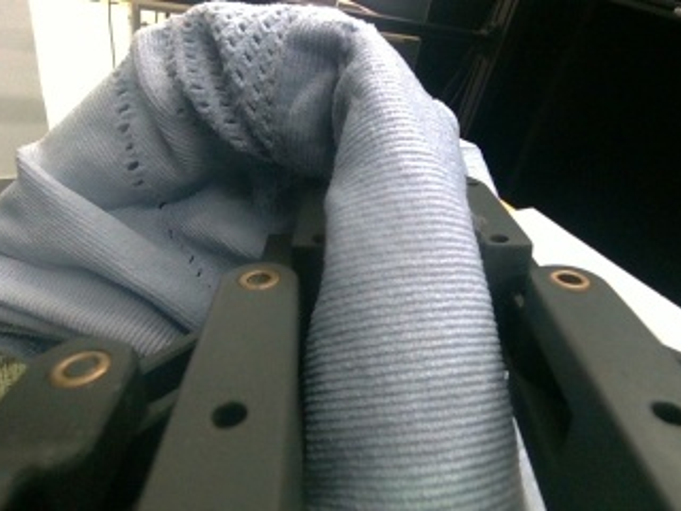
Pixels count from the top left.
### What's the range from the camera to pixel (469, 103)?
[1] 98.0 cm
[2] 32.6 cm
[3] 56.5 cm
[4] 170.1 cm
4

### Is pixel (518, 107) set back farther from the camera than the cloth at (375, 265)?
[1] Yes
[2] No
1

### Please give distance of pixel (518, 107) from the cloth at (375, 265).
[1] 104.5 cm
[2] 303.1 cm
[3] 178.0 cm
3

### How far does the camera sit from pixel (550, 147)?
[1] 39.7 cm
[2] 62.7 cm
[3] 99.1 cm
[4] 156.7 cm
4

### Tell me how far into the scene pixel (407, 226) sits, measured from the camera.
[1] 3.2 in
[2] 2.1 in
1

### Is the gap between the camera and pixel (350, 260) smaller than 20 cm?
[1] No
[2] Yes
2

